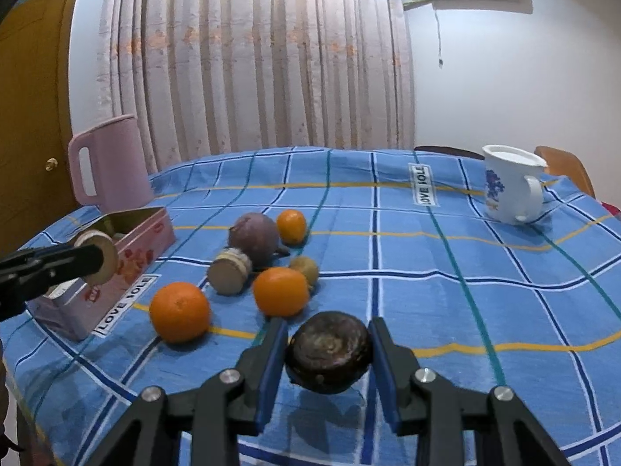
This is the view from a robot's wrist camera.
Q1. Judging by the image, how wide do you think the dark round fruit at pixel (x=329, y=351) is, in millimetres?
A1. 35 mm

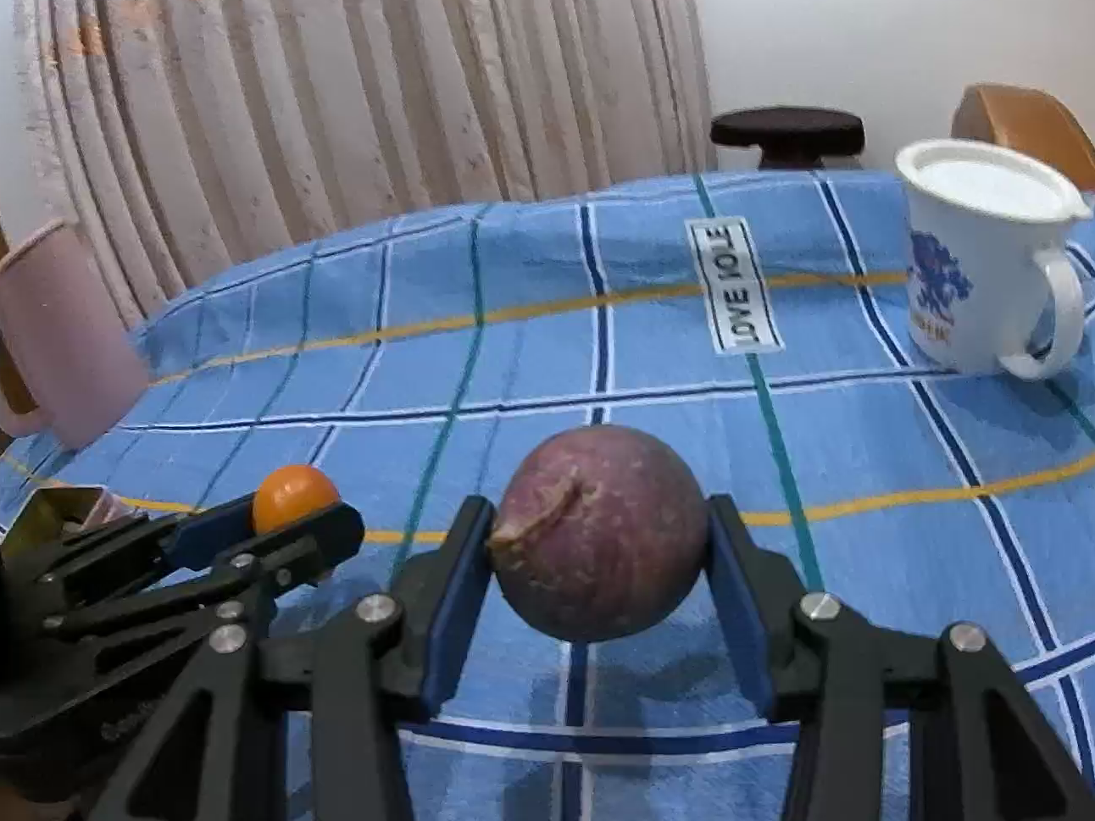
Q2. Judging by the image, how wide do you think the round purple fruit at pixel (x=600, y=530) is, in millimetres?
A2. 42 mm

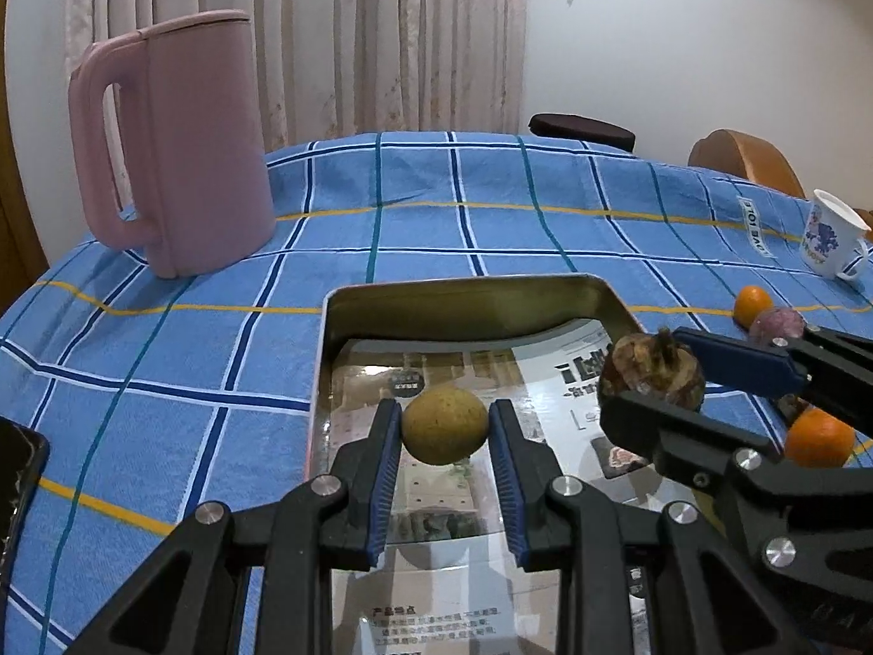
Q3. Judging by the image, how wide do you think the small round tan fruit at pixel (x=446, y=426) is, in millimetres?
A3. 26 mm

